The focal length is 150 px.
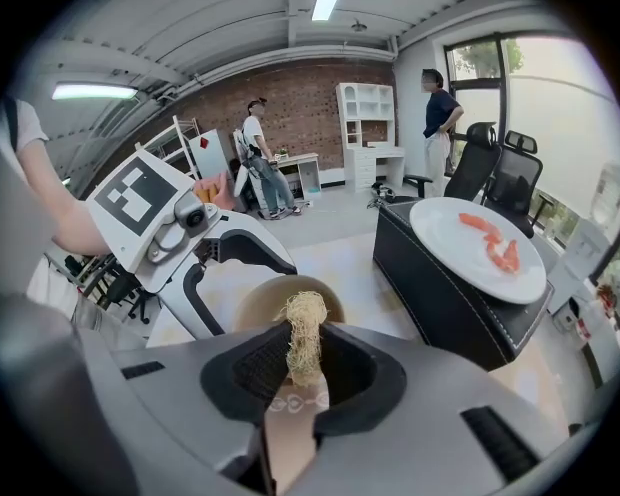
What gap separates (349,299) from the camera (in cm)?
20.2

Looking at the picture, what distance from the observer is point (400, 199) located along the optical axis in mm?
1183

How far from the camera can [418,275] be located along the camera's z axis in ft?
0.445

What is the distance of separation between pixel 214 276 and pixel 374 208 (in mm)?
2288

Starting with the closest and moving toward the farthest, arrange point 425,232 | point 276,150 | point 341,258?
point 425,232, point 341,258, point 276,150

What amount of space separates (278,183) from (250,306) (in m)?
2.100

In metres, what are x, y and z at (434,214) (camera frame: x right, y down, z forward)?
(0.127, -0.034, 0.126)

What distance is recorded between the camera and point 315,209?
237.7cm

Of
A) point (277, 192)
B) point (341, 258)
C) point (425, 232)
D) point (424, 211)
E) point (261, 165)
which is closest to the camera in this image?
point (425, 232)

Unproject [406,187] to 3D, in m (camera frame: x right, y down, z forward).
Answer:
(1.952, -1.223, 2.630)

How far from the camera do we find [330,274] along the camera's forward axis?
24.3cm

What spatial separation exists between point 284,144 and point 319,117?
820 mm

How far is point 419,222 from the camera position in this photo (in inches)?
4.71

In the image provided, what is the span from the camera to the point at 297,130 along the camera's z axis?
234.5cm

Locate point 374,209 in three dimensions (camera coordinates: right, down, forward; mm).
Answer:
(964, -575, 2116)

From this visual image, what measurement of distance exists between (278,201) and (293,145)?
1.226m

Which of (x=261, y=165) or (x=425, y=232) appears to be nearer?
(x=425, y=232)

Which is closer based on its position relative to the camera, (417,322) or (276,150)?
(417,322)

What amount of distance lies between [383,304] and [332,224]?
1869mm

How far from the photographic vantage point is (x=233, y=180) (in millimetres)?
2212

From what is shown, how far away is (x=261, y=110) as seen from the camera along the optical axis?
1471 mm

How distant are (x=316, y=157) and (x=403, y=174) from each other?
190.5cm

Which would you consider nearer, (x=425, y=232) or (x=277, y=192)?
(x=425, y=232)
